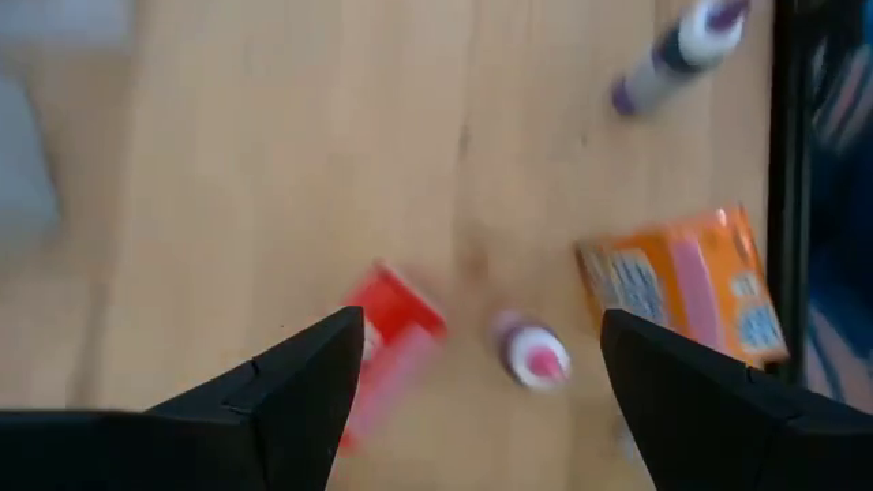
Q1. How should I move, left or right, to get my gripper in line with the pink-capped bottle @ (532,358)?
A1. right

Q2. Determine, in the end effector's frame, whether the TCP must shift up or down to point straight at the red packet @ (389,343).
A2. down

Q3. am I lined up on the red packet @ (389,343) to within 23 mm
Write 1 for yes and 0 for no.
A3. 0

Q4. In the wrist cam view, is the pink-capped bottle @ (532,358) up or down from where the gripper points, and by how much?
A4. 68 mm down

